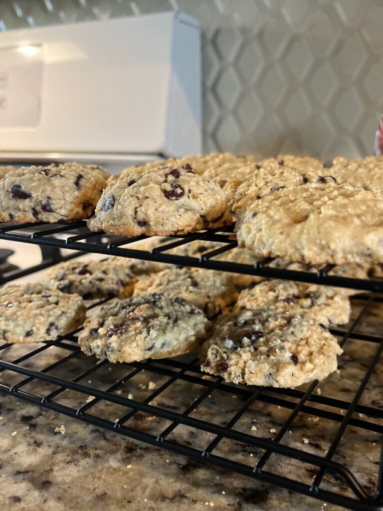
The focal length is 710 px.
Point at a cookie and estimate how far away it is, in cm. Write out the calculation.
Location: (269, 348)
Edge pixels: (200, 347), (340, 350)
Size in the image = √((340 - 200)² + (350 - 347)²) = 140 px
Physical size ≈ 7.0 cm
Depth = focal length · physical size / size in the image = 710 · 7.0 / 140 = 35.5 cm
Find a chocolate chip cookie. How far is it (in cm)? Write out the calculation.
Location: (160, 204)
Edge pixels: (96, 208), (226, 200)
Size in the image = √((226 - 96)² + (208 - 200)²) = 130 px
Physical size ≈ 6.1 cm
Depth = focal length · physical size / size in the image = 710 · 6.1 / 130 = 33.3 cm
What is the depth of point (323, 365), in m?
0.344
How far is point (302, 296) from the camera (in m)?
0.420
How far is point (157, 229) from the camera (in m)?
0.327
